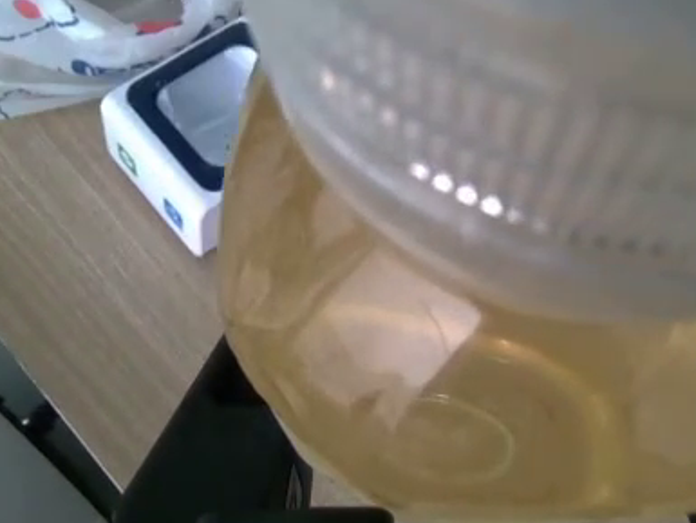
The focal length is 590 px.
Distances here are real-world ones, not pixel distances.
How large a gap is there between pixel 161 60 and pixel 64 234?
0.115m

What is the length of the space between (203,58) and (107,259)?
0.420 feet

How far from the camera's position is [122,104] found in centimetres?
33.6

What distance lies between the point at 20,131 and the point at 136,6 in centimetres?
12.3

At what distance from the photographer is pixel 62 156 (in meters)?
0.379

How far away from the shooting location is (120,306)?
0.346 meters

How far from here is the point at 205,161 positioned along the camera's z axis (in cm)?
32.8

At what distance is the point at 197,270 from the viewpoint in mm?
362

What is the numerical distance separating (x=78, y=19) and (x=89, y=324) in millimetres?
163

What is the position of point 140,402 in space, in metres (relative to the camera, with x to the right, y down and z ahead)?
(-0.108, 0.074, 0.326)

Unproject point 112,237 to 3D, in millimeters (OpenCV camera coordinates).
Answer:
(-135, -14, 362)

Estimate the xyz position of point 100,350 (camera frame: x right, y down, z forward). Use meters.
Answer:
(-0.131, 0.048, 0.334)

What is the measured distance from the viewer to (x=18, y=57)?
371 millimetres

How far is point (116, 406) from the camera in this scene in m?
0.323

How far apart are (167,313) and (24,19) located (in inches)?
6.98

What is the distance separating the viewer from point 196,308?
353 mm

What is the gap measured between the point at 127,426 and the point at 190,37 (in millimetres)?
219

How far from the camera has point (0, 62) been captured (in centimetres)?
36.9
